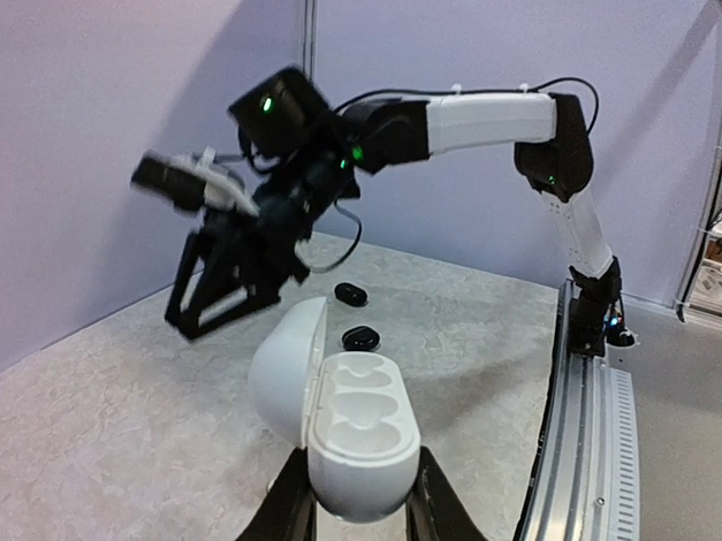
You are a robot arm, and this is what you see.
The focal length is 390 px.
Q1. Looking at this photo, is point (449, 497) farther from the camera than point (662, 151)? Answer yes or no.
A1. No

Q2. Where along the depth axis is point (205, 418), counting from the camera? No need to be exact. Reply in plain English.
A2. Point (205, 418) sits about 0.43 m away.

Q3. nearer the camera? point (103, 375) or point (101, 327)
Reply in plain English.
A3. Point (103, 375), by the look of it.

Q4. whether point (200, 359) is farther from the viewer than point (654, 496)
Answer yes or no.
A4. Yes

